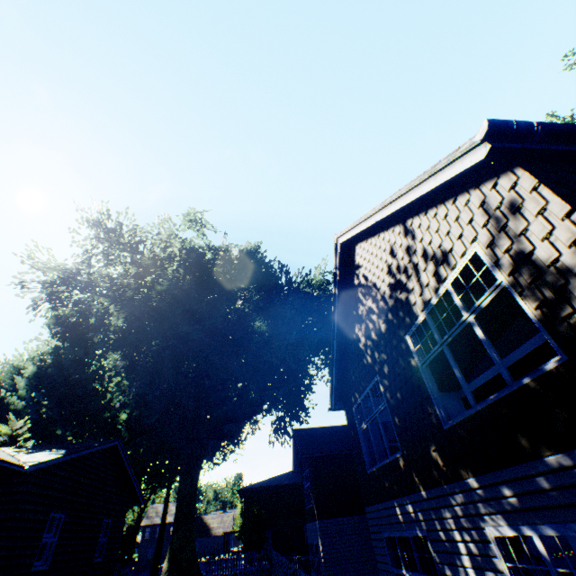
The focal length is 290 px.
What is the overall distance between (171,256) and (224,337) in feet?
29.5

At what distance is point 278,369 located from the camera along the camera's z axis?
30328mm

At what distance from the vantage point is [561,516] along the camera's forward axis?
3.44 meters

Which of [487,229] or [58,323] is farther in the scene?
[58,323]

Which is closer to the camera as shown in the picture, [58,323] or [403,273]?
[403,273]

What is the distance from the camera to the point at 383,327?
7.97 meters

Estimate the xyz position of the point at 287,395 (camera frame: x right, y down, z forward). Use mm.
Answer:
(-50, 11997, 32125)

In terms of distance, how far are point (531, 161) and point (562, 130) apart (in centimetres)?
44

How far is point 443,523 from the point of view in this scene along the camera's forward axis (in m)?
5.60

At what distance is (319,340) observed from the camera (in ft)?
94.4

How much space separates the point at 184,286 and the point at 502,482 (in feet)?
74.2

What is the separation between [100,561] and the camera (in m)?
14.2

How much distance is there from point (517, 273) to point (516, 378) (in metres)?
9.67

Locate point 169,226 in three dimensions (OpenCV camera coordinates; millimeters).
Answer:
(-11532, -6007, 28062)

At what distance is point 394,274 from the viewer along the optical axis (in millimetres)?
7312

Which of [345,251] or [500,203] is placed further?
[345,251]

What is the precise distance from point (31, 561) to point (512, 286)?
16281 mm

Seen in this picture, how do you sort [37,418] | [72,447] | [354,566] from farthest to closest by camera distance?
[37,418], [354,566], [72,447]

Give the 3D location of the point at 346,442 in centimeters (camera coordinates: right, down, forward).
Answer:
(416, 1090, 2034)

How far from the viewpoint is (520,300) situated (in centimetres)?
388

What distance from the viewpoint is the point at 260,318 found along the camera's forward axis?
88.7ft

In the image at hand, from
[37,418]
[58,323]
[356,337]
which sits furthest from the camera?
[58,323]

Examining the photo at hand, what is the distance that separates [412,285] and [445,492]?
4105 millimetres
